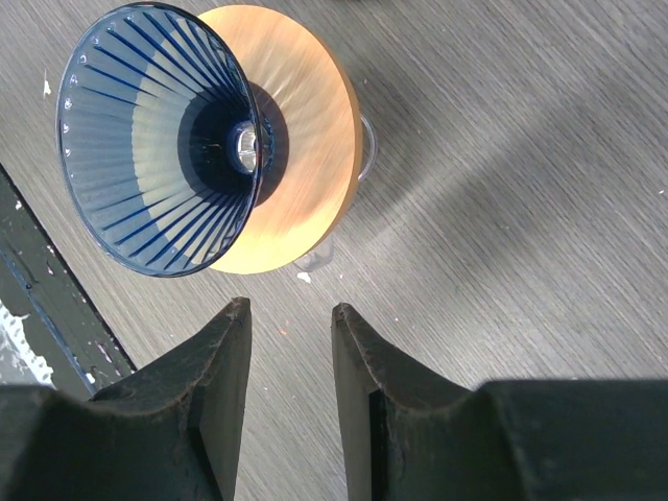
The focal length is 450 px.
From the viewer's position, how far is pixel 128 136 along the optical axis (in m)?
0.192

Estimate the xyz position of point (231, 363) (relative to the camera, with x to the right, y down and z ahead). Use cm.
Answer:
(-2.3, 2.5, 9.7)

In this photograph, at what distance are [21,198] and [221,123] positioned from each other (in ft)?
1.018

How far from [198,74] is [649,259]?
0.774 ft

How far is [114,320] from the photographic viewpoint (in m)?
0.387

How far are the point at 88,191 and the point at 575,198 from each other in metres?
0.238

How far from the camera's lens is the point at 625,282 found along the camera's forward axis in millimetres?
245

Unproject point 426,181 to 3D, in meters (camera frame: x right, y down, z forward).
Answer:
(0.054, -0.041, 0.271)

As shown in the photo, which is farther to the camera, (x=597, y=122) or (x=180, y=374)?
(x=597, y=122)

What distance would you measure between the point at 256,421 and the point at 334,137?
0.251 meters

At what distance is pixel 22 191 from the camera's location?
15.82 inches

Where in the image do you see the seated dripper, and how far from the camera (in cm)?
[134,177], 19.5 cm

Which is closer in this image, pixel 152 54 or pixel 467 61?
pixel 152 54

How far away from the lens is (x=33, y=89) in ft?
1.222

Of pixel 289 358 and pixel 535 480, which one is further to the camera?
pixel 289 358

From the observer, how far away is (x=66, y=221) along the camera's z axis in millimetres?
388

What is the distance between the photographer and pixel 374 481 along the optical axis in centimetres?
6.6

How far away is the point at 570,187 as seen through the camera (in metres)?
0.246
